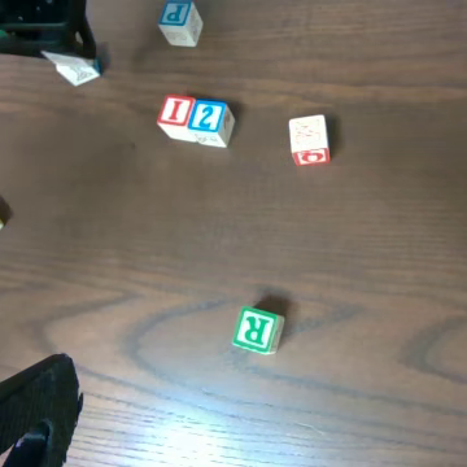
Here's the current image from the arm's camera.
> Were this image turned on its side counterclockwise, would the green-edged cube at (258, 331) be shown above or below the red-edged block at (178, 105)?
Above.
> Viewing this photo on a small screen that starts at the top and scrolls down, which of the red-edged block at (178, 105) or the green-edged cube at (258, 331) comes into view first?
The red-edged block.
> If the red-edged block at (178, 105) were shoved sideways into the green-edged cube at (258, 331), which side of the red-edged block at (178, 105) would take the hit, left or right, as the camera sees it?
Right.
